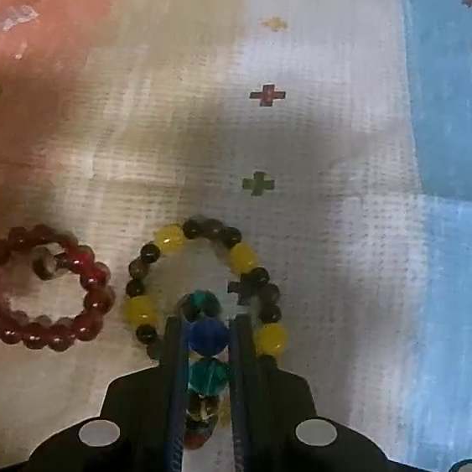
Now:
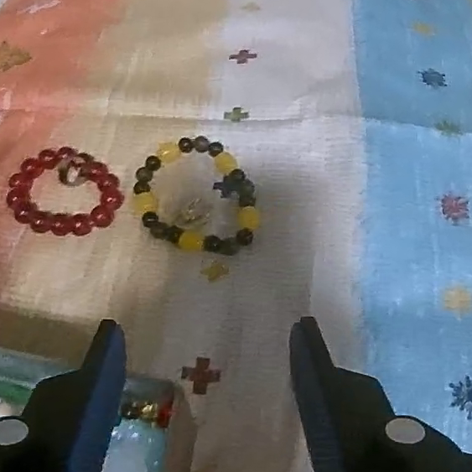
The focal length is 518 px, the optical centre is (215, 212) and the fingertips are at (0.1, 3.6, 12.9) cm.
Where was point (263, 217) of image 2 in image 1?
[290, 337]
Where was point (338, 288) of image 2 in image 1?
[381, 432]
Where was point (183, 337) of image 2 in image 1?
out of view
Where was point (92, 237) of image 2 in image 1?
[74, 354]
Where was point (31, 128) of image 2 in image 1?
[0, 195]
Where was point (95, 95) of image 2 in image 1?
[78, 148]
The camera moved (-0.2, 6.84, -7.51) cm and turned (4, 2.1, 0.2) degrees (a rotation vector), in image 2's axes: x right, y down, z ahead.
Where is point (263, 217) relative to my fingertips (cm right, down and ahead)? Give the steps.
Same point in image 1: (290, 337)
Lens distortion: small
With the camera's turn undone = (290, 337) rotated by (-4, -2.1, -0.2) degrees = (272, 375)
Disparity in y = 375 - 217 = 158 px
Pixels from centre = 375 - 212 = 163 px
Depth = (focal length × move down - pixels from centre × move ahead) / disparity = (518 × 6.84 - 163 × (-7.51)) / 158 = (3543.12 - (-1224.13)) / 158 = 4767.25 / 158 = 30.2 cm
Right of the camera = (x - centre x) × depth / focal length = (263 - 215) × 30.2 / 518 = 2.8 cm
Down from the camera = (y - centre y) × depth / focal length = (217 - 212) × 30.2 / 518 = 0.3 cm
From the fingertips = (right, down, depth) - fingertips = (2.8, 0.3, 30.2) - (0.1, 3.6, 12.9) = (2.7, -3.3, 17.3) cm
Between the fingers? no
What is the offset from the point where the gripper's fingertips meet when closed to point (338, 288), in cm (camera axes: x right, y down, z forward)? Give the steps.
Same point in image 1: (381, 432)
Lens distortion: too large to triangulate
Depth ≈ 26.9 cm
Right of the camera ≈ 6.5 cm
Down from the camera ≈ 4.1 cm
From the fingertips = (right, down, depth) - fingertips = (6.5, 4.1, 26.9) - (0.1, 3.6, 12.9) = (6.4, 0.5, 14.0) cm
Between the fingers? no
